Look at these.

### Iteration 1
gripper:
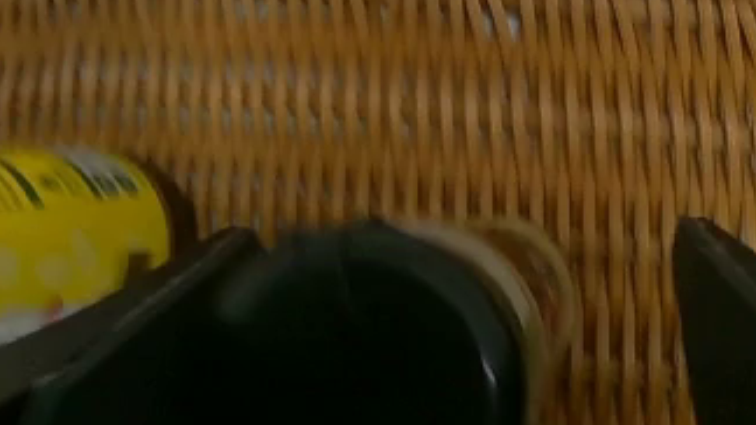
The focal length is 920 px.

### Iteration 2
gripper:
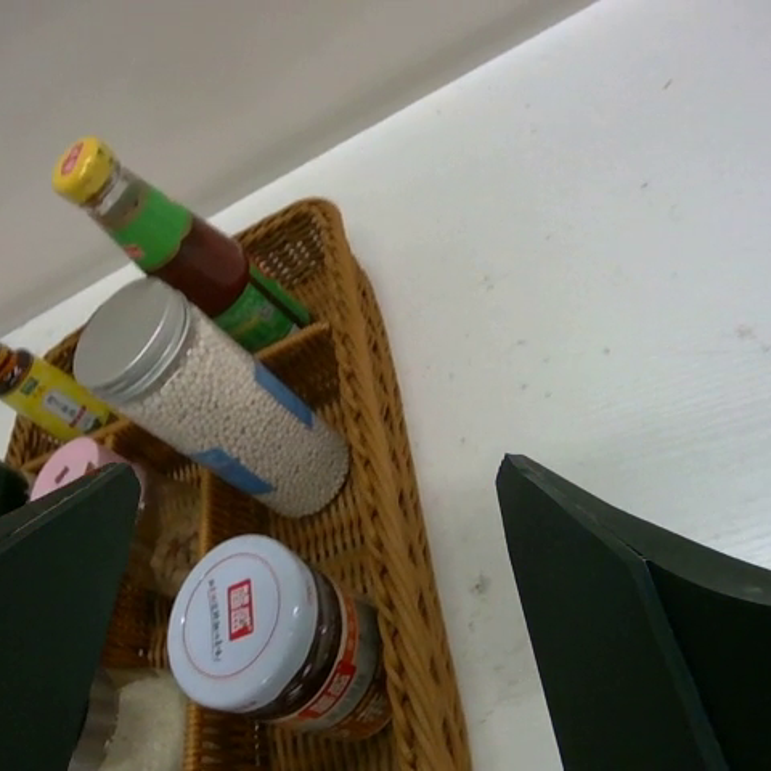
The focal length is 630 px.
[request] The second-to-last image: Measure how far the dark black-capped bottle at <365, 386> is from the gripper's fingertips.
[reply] Around 4.6cm to the dark black-capped bottle at <365, 386>.
